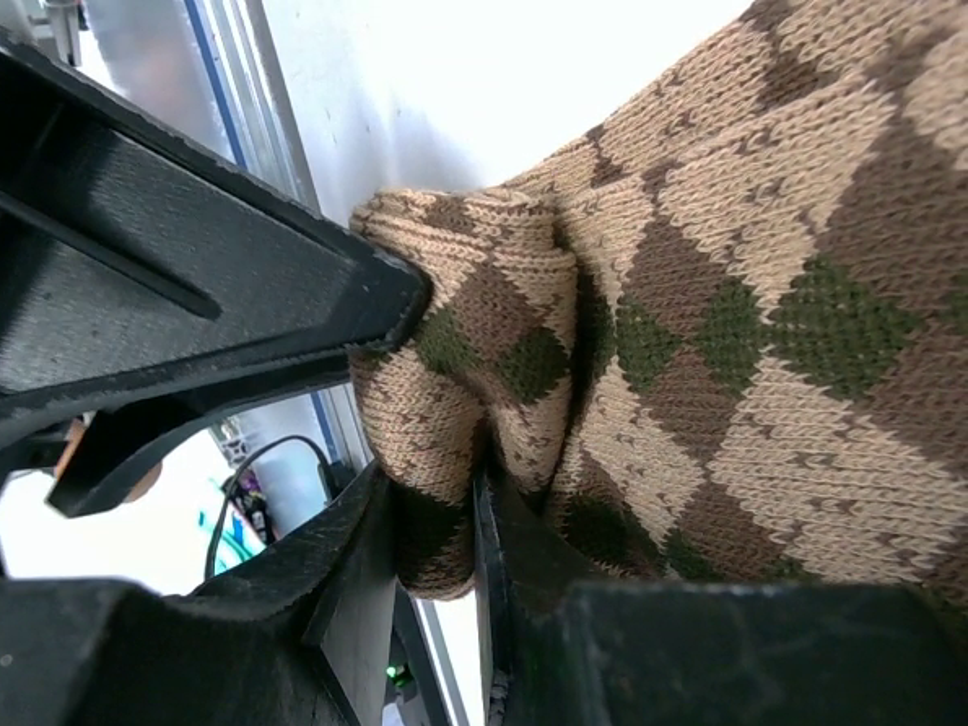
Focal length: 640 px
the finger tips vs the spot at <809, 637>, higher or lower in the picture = Higher
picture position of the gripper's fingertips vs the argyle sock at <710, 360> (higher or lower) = Lower
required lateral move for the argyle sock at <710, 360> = Right
